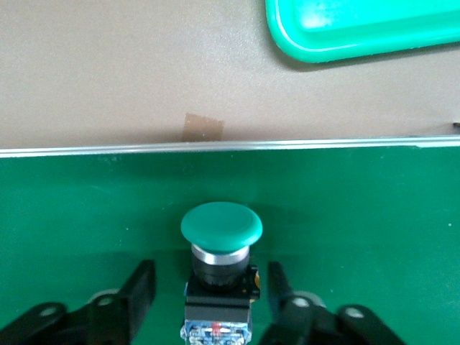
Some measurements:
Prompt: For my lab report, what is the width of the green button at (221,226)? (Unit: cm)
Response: 3.8 centimetres

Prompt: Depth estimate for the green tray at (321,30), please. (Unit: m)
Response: 0.187 metres

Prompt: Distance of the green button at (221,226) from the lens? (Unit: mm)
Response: 129 millimetres

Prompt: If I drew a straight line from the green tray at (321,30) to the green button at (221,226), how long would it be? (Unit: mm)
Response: 150 millimetres

